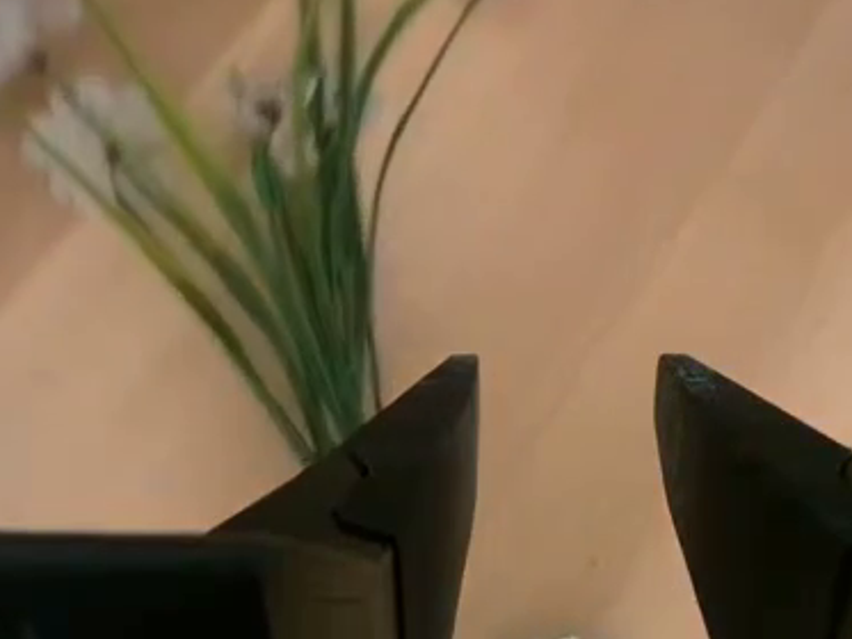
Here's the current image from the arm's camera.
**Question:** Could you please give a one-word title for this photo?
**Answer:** Flowers

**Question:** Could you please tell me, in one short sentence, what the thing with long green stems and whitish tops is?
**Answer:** It looks like a bunch of white flowers, possibly artificial.

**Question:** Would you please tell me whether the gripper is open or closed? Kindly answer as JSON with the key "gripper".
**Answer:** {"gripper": "open"}

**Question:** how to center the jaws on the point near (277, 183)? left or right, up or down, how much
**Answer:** I'd say 2.8 inches left and 0.0 inches up.

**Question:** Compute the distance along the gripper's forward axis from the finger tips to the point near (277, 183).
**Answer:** Approx. 4.6 inches.

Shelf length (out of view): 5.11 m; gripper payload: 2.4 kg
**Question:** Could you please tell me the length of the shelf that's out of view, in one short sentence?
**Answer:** The shelf is listed as 5.11 m long.

